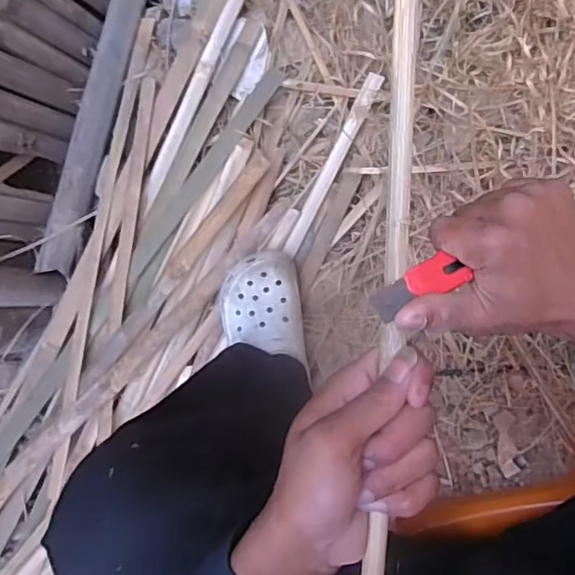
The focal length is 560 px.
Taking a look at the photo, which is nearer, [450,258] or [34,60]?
[450,258]

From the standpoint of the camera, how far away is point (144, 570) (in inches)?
13.77

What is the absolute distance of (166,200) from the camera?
32.00 inches

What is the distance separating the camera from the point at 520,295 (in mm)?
286

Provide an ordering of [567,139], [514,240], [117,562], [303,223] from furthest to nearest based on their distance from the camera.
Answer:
[303,223]
[567,139]
[117,562]
[514,240]

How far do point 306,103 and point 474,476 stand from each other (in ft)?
1.905

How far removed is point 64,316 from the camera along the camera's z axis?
82.9 cm

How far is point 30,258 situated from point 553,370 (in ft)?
2.310

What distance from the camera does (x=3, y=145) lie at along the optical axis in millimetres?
773

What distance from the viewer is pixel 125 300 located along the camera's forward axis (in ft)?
2.645

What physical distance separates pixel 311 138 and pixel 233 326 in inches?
11.17

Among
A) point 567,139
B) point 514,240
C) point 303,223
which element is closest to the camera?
point 514,240

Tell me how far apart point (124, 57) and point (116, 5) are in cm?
7.4

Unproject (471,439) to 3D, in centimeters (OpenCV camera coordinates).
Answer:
(26.1, 21.2, 76.2)

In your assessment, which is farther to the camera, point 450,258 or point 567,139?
point 567,139

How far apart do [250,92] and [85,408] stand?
471 mm

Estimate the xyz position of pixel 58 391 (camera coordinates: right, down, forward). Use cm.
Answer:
(-29.6, 13.7, 84.1)

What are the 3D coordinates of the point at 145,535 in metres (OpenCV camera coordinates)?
(-0.076, 0.141, 0.352)

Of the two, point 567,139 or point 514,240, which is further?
point 567,139

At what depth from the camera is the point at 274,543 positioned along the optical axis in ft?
0.961

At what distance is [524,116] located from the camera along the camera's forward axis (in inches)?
25.54

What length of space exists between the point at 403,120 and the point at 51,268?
0.652 m

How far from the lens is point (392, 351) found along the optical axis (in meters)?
0.296
